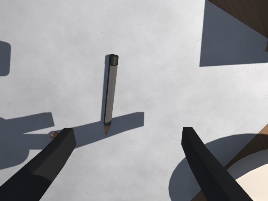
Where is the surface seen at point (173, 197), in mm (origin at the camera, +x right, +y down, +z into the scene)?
(66, 163, 258)

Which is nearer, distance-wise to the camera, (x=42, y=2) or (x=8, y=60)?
(x=42, y=2)

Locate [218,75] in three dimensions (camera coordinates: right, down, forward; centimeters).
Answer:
(9.5, -2.7, 16.9)

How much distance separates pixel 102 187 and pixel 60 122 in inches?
5.19

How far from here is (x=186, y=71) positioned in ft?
0.556

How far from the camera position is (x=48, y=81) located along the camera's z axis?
0.605ft

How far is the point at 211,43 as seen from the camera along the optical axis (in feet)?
0.511

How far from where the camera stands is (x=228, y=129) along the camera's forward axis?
0.646 ft

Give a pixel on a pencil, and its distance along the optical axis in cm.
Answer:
(110, 91), 17.5 cm

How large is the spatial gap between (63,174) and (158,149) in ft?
0.508

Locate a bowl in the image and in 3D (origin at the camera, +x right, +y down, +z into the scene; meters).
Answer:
(267, 179), at (0.201, 0.119, 0.224)

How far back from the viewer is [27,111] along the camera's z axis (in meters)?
0.204

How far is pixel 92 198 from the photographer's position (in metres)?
0.270

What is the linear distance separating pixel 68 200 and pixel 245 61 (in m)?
0.337

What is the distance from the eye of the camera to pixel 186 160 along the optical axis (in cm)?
22.3

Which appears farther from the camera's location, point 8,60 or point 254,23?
point 8,60

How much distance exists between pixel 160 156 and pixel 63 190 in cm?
17.6

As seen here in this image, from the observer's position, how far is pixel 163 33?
15.5 centimetres
